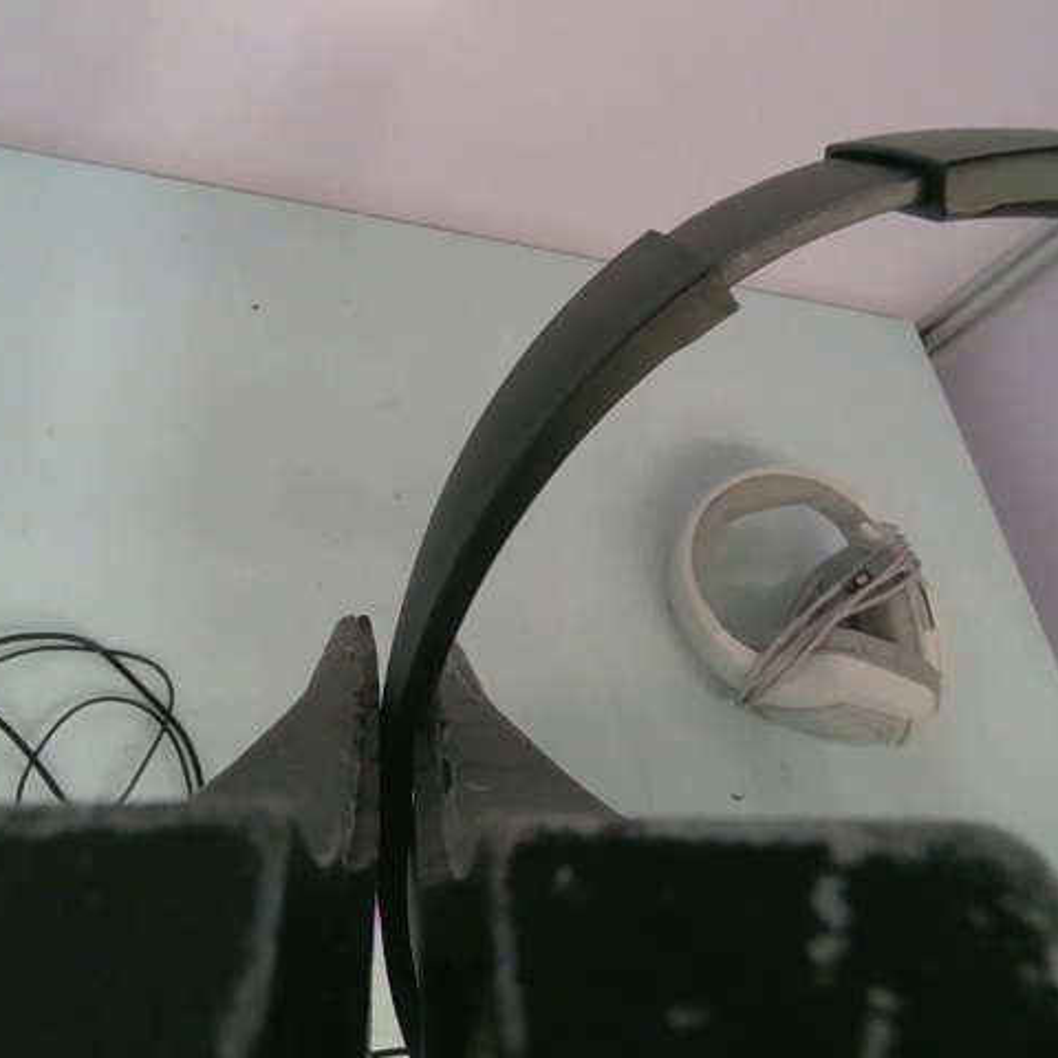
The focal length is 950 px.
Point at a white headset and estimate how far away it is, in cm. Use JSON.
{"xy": [840, 677], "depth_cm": 58.8}
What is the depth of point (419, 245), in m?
0.740
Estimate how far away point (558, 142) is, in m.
0.696
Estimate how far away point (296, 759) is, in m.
0.090
